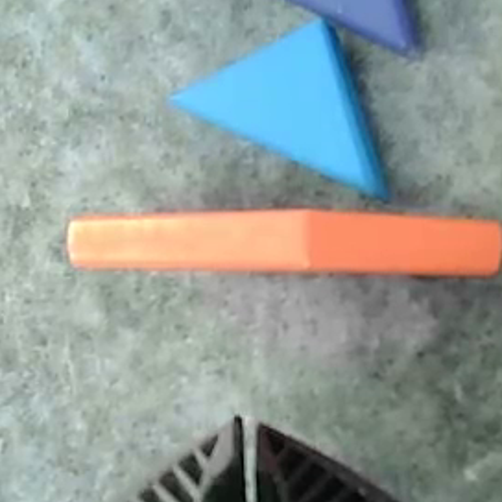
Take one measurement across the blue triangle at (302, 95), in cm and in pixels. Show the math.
Real span ~ 2.6 cm
Edges: (277, 152), (333, 29)
Apparent span = sqrt((333 - 277)**2 + (152 - 29)**2) = 135 px
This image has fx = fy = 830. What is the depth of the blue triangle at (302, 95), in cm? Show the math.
Distance = focal length * real span / apparent span = 830 * 2.6 / 135 = 16.0 cm
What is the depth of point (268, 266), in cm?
14.1
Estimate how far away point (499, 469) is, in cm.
15.7
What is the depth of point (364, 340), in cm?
16.7
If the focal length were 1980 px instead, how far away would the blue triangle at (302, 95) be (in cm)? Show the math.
Distance = focal length * real span / apparent span = 1980 * 2.6 / 135 = 38.1 cm
